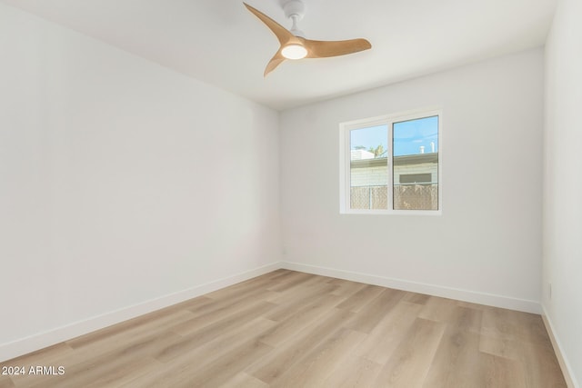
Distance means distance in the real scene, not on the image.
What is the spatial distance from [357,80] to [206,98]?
5.84 ft

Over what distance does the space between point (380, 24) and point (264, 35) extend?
94 cm

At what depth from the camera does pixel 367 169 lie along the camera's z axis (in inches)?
146

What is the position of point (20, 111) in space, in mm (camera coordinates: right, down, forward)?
(-1948, -596, 1985)

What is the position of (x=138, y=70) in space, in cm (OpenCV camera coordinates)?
(-145, -118, 263)

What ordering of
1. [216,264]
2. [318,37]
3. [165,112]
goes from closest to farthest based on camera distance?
1. [318,37]
2. [165,112]
3. [216,264]

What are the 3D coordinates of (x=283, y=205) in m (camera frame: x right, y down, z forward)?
(-0.12, 0.19, 4.34)

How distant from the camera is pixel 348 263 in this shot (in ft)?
12.1

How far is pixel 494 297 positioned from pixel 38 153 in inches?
163

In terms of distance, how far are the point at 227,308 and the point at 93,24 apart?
2713 millimetres

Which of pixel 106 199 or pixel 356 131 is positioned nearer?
pixel 106 199

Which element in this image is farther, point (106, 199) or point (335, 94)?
point (335, 94)

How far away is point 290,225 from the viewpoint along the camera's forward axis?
4258 mm

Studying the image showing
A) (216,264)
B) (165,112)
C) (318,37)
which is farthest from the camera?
(216,264)

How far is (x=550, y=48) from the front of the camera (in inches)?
87.0

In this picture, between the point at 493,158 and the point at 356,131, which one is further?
the point at 356,131

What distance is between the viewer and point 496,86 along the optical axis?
2.68 meters

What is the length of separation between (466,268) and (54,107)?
3.98 m

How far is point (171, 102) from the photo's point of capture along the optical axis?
2900 mm

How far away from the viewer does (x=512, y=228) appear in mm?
2613

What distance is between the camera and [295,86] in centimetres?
337

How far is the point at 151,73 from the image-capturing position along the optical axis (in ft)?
8.95

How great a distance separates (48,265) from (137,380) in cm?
116
